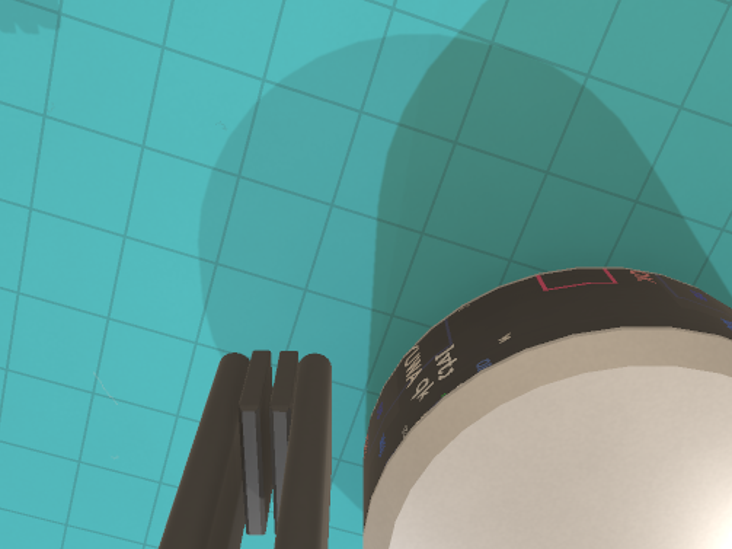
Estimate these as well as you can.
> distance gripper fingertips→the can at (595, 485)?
roughly 53 millimetres
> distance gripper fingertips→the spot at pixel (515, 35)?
roughly 73 millimetres
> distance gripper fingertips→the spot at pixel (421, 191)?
roughly 53 millimetres
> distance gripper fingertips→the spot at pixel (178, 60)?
roughly 64 millimetres
